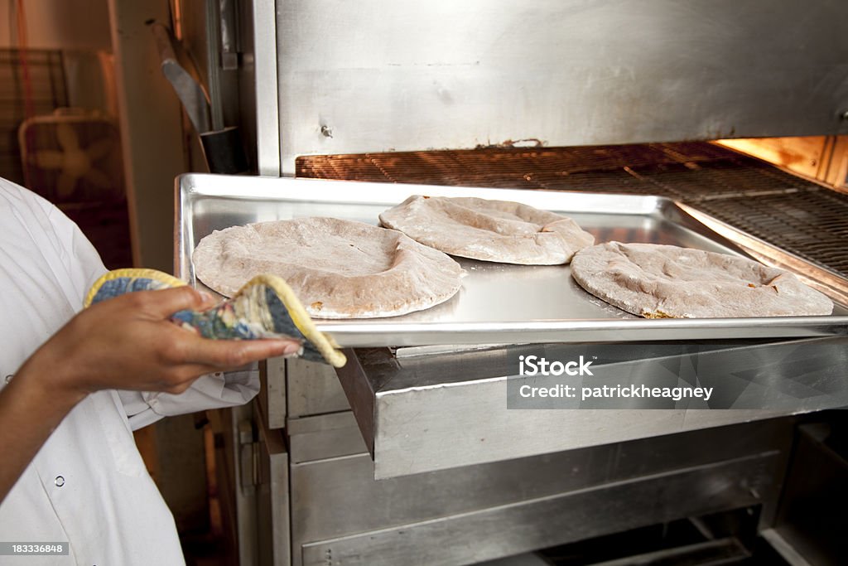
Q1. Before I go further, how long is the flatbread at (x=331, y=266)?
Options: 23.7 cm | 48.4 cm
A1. 23.7 cm

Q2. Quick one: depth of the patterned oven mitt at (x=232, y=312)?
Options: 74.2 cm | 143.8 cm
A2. 74.2 cm

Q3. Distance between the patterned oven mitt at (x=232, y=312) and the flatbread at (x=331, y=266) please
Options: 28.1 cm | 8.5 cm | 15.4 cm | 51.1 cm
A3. 28.1 cm

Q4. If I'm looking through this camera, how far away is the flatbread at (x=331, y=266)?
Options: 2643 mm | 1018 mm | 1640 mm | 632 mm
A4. 1018 mm

